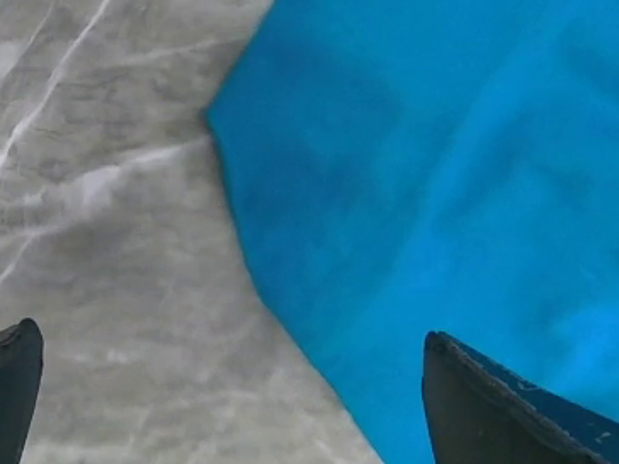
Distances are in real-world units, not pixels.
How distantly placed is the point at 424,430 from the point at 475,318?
0.056 meters

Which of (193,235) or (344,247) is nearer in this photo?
(193,235)

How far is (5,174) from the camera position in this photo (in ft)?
0.603

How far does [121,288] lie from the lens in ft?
0.700

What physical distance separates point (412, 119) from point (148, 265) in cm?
10.3

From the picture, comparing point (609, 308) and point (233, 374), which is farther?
point (609, 308)

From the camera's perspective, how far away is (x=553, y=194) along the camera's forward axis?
0.861 feet

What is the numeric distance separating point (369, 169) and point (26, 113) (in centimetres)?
11.4

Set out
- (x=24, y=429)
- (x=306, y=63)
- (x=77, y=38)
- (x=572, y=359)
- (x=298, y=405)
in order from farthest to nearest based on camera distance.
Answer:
(x=572, y=359)
(x=298, y=405)
(x=306, y=63)
(x=77, y=38)
(x=24, y=429)

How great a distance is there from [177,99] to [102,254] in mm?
54

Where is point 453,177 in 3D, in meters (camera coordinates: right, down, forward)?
(0.053, -0.020, 0.254)

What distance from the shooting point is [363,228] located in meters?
0.244

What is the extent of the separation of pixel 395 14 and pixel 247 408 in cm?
15.3

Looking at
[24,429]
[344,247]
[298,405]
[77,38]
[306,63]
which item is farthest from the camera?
[298,405]

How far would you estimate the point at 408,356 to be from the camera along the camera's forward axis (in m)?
0.272

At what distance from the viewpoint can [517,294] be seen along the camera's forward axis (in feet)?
0.904

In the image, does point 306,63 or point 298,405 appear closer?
point 306,63

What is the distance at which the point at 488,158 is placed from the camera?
10.12 inches

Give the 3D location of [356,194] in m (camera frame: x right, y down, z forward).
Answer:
(0.016, -0.013, 0.237)

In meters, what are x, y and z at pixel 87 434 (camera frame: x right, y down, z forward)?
(-0.079, 0.072, 0.229)

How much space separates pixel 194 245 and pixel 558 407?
14.1 centimetres

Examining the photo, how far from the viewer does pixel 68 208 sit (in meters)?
0.196

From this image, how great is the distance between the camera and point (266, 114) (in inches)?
8.32
